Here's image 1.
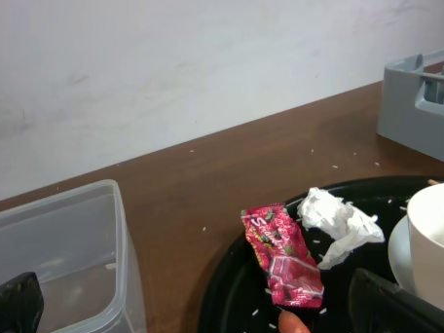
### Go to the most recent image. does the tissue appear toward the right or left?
right

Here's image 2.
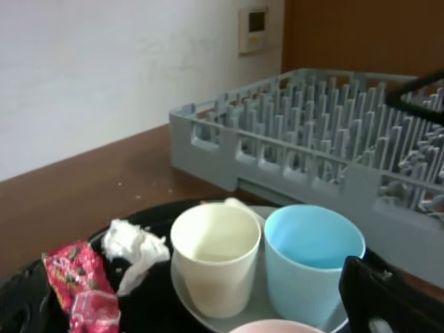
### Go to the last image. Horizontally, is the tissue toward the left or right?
left

